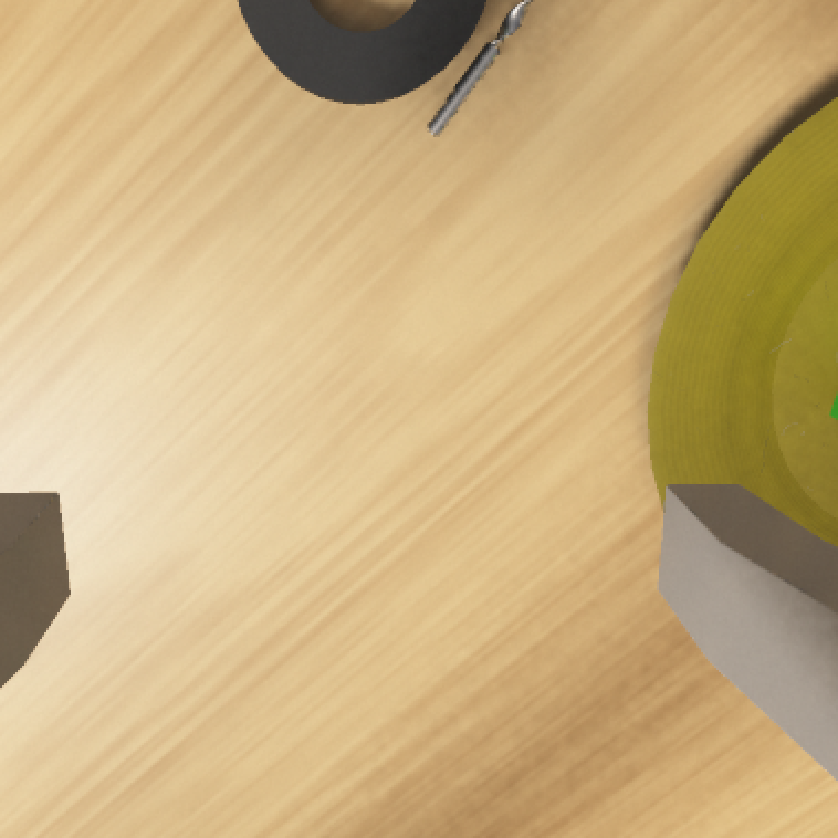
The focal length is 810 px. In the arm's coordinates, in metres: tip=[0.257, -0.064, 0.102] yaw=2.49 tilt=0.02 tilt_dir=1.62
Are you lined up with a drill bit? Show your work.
Drill bit: at (503, 34)
Spot straight below the gripper: (349, 322)
Offset right in the image ≈ 0.044 m
Offset up in the image ≈ 0.080 m
Image right, in the arm's axes = (cos(yaw), sin(yaw)) = (cos(2.49), sin(2.49)) = (-0.795, 0.606)
Image up, in the arm's axes = (-sin(yaw), cos(yaw)) = (-0.606, -0.795)
Move = offset right × image right + offset up × image up = 0.044 × (-0.795, 0.606) + 0.080 × (-0.606, -0.795) = (-0.083, -0.037) m
Goal = tip + move = (0.257, -0.064) + (-0.083, -0.037) = (0.174, -0.101) m
Length of the move = √((-0.083)² + (-0.037)²) = 0.091 m
Lined up (within 0.02 m)? 0.091 ≥ 0.02, so no
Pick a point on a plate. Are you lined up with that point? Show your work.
Plate: at (799, 295)
Spot straight below the gripper: (349, 322)
Offset right in the image ≈ 0.134 m
Offset up in the image ≈ 0.006 m
Image right, in the arm's axes = (cos(yaw), sin(yaw)) = (cos(2.49), sin(2.49)) = (-0.795, 0.606)
Image up, in the arm's axes = (-sin(yaw), cos(yaw)) = (-0.606, -0.795)
Move = offset right × image right + offset up × image up = 0.134 × (-0.795, 0.606) + 0.006 × (-0.606, -0.795) = (-0.110, 0.076) m
Goal = tip + move = (0.257, -0.064) + (-0.110, 0.076) = (0.147, 0.012) m
Length of the move = √((-0.110)² + 0.076²) = 0.134 m
Lined up (within 0.02 m)? 0.134 ≥ 0.02, so no
